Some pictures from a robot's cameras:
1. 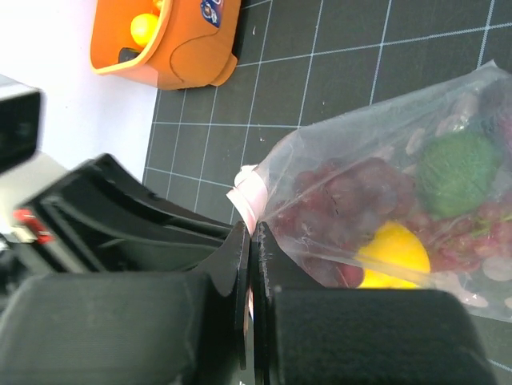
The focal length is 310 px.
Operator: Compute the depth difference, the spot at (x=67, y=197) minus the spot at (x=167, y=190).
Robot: approximately -0.530 m
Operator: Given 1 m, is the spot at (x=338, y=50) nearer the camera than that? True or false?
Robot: true
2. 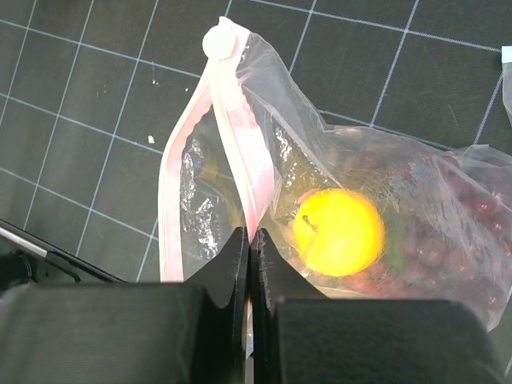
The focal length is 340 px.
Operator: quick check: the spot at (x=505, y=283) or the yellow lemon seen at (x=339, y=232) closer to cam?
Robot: the yellow lemon seen at (x=339, y=232)
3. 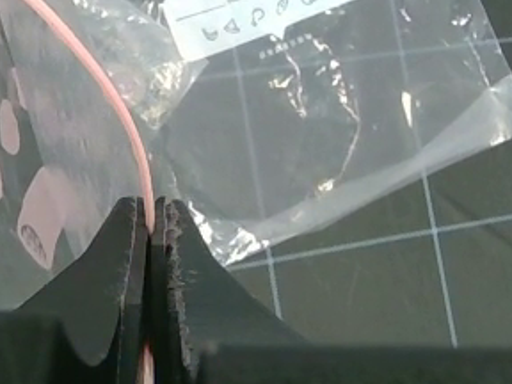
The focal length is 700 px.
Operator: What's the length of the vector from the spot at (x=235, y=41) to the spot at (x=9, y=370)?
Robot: approximately 0.374 m
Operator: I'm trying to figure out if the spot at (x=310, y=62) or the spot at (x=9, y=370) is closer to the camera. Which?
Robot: the spot at (x=9, y=370)
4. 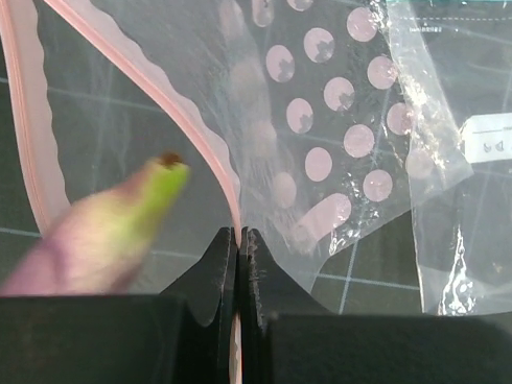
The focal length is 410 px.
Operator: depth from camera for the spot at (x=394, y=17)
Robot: approximately 0.321 m
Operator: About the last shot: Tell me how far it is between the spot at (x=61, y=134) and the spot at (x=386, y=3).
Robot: approximately 0.266 m
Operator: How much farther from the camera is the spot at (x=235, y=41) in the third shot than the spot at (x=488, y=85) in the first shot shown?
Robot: 0.088 m
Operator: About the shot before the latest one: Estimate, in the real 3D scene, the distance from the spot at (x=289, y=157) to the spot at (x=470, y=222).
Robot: approximately 0.120 m
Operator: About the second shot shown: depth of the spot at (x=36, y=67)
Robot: approximately 0.499 m
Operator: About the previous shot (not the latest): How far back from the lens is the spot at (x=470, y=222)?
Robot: approximately 0.439 m
